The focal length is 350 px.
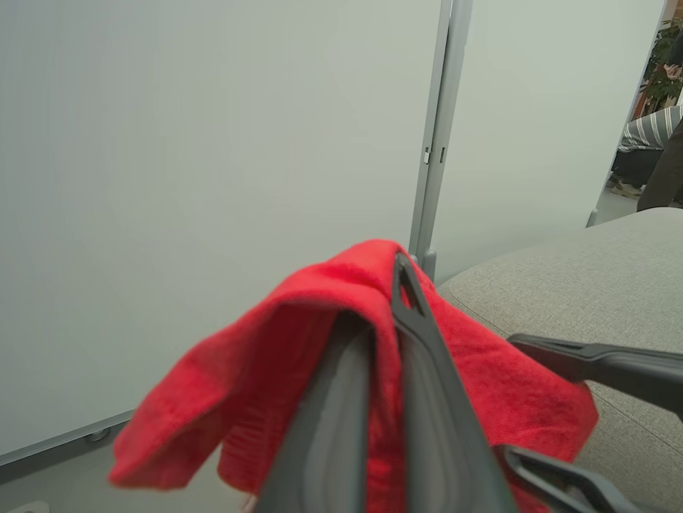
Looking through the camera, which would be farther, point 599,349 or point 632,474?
point 632,474

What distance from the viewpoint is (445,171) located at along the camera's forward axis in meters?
0.787

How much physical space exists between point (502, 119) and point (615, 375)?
2.783ft

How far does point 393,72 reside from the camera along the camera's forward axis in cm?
60.7

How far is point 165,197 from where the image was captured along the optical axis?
512 mm

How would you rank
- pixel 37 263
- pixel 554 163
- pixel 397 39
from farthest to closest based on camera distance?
pixel 554 163
pixel 397 39
pixel 37 263

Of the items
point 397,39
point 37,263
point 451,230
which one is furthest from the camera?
point 451,230

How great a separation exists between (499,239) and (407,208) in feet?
1.426

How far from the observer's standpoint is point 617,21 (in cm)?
88.6

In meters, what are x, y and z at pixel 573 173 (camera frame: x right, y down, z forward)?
(0.806, -0.288, 1.110)

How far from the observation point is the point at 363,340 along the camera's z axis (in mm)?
74

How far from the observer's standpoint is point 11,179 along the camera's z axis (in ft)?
1.367

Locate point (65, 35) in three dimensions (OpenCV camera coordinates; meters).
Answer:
(-0.303, -0.242, 0.380)

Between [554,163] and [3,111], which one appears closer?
[3,111]

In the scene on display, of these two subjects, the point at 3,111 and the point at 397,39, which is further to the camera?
the point at 397,39

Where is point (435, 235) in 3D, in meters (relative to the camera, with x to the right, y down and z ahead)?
(0.243, -0.055, 0.867)

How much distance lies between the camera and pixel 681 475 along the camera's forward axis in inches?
11.34

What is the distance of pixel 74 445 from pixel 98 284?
0.342 m

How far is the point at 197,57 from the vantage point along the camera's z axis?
17.81 inches

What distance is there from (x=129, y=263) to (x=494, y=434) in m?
0.550

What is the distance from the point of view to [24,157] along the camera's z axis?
0.413 meters

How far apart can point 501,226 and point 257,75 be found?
0.811 metres

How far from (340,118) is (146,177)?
1.031 feet
